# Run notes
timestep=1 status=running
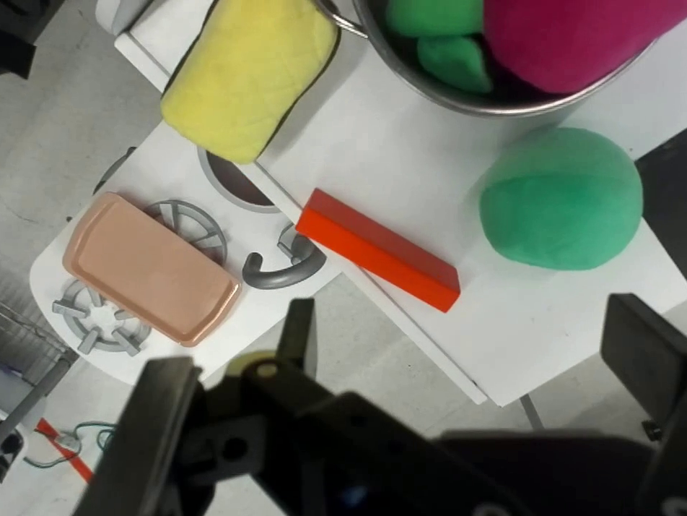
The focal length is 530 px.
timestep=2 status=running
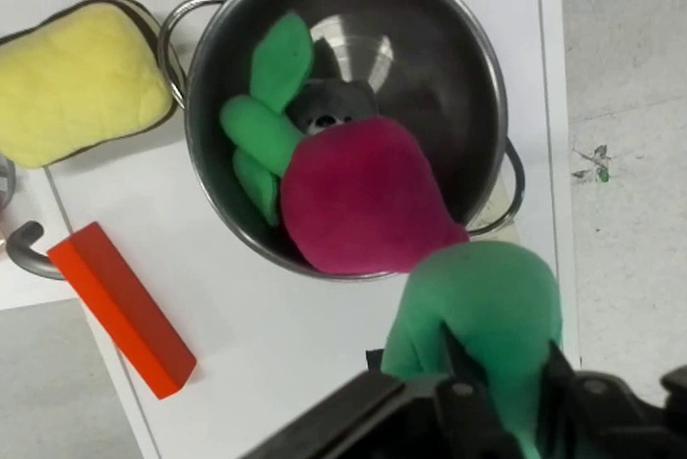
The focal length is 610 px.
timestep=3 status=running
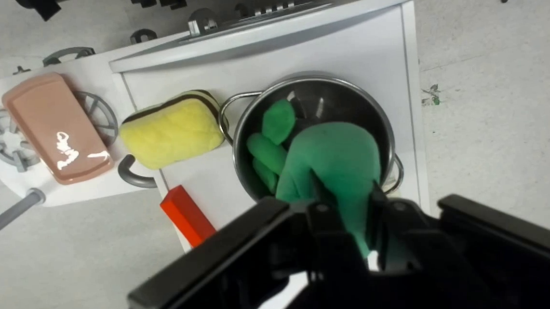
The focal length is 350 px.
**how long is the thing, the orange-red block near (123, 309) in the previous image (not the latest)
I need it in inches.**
3.5

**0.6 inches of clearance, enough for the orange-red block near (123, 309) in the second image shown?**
No.

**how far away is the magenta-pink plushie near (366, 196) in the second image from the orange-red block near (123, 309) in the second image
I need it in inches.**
5.8

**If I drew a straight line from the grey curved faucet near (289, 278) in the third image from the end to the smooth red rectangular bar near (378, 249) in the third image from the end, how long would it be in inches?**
12.2

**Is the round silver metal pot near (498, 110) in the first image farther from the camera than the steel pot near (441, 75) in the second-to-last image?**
No.

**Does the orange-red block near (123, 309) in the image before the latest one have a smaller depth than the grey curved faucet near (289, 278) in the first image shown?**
Yes.

